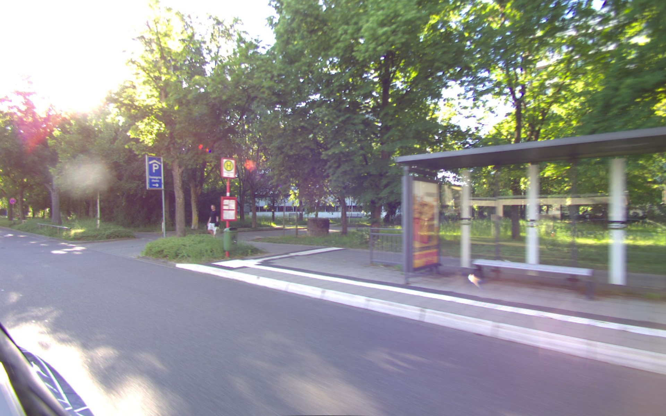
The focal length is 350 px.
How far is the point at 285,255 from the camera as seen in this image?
11.7 m

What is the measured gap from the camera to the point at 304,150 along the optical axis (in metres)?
13.2

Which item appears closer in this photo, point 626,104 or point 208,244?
point 626,104

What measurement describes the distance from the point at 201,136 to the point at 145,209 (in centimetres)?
1999

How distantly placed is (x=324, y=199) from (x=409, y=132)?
245 inches

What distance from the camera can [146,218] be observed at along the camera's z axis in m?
30.5

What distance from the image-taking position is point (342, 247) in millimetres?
14227

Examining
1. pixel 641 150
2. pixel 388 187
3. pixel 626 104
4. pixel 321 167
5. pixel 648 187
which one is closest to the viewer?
pixel 641 150

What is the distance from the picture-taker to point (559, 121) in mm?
23068

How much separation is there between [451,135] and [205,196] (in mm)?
29638

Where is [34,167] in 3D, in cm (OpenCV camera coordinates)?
(-2155, -283, 2540)

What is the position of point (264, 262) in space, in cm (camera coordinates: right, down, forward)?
(-186, 158, 1012)

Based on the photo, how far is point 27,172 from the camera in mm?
27427

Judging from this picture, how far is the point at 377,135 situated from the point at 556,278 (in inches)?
348

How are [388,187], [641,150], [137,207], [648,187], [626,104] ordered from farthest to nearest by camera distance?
[137,207], [388,187], [648,187], [626,104], [641,150]

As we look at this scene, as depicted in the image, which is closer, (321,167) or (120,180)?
(321,167)

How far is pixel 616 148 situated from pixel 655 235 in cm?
1392

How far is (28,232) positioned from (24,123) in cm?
864

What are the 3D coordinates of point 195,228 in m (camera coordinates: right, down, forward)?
(-9.07, 1.44, 23.77)

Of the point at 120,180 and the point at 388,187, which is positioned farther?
the point at 120,180

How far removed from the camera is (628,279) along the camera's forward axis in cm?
688

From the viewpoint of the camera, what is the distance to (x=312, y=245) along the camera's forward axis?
47.0ft

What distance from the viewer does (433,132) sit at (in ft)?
39.4
